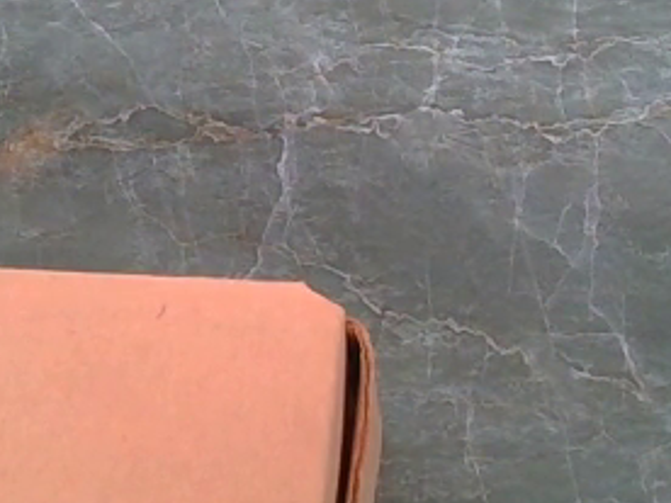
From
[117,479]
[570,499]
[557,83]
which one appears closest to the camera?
[117,479]

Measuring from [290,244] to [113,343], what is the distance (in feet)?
0.384

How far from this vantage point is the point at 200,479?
8.9cm

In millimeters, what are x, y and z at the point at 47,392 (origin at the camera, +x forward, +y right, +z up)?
(95, -29, -14)

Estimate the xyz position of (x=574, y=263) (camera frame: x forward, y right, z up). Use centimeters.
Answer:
(20.9, 5.2, -0.3)

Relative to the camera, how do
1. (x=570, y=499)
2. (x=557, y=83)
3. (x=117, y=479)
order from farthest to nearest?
(x=557, y=83) > (x=570, y=499) > (x=117, y=479)

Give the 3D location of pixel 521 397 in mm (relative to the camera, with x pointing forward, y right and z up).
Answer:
(201, 39, -31)

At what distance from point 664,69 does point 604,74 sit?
0.046 feet

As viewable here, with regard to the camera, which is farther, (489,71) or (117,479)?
(489,71)

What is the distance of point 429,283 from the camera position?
21.0cm

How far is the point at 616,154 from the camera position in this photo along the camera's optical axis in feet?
0.708

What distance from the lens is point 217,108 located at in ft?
0.737

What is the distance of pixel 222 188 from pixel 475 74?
65 millimetres

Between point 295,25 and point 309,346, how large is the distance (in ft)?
0.477

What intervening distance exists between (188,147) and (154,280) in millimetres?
123

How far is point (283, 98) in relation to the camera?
22.4 centimetres

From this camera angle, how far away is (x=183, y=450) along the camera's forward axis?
0.298ft

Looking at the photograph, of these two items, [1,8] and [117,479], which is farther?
[1,8]

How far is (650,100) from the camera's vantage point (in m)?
0.219

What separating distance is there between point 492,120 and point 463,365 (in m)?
0.058

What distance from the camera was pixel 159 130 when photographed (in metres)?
0.224

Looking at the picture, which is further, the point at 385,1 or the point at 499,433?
the point at 385,1

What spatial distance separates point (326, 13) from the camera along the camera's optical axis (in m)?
0.230
